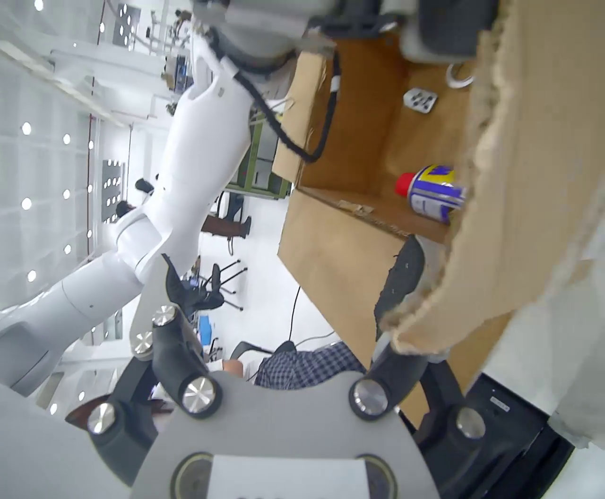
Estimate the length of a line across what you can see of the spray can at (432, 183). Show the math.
Physical span: about 6.1 cm
Endpoints: (420, 214), (440, 165)
Apparent span = sqrt((440 - 420)^2 + (214 - 165)^2) = 53 px
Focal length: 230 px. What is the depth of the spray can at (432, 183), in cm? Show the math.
Depth = focal length * physical span / apparent span = 230 * 6.1 / 53 = 26.5 cm
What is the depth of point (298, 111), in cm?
35.4
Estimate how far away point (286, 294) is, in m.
2.11
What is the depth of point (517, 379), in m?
0.22
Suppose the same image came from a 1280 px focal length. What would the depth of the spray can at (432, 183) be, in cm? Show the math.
Depth = focal length * physical span / apparent span = 1280 * 6.1 / 53 = 147.3 cm
